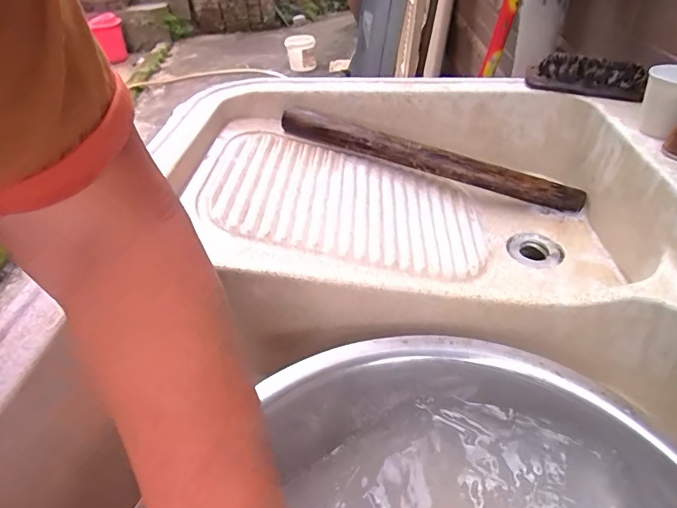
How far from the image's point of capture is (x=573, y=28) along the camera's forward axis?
77.6cm

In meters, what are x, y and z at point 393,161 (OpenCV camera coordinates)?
(0.073, -0.124, 0.598)

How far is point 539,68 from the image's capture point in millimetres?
590

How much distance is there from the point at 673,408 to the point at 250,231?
1.389 feet

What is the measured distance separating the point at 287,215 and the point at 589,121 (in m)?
0.393

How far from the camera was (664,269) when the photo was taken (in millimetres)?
384

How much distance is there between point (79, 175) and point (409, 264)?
329 millimetres

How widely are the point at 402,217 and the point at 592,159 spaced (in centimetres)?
25.6

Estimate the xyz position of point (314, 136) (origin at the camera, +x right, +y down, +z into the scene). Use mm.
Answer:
(-32, -159, 610)

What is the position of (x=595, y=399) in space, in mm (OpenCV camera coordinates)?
(200, 113, 339)

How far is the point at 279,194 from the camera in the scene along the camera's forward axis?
0.517m

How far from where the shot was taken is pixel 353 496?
0.352 metres

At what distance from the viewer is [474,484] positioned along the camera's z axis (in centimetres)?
34.2

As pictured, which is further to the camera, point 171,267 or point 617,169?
point 617,169

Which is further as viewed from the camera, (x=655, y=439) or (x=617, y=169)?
(x=617, y=169)

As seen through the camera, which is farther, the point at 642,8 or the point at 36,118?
the point at 642,8

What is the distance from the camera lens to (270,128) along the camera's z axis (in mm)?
616

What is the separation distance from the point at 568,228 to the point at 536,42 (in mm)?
606

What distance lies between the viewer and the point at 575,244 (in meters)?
0.527

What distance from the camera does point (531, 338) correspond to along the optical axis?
0.415 m

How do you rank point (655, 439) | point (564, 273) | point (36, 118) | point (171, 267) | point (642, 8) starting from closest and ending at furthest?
point (36, 118)
point (171, 267)
point (655, 439)
point (564, 273)
point (642, 8)

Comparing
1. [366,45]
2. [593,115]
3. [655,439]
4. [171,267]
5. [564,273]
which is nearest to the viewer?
[171,267]

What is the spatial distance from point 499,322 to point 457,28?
5.591ft
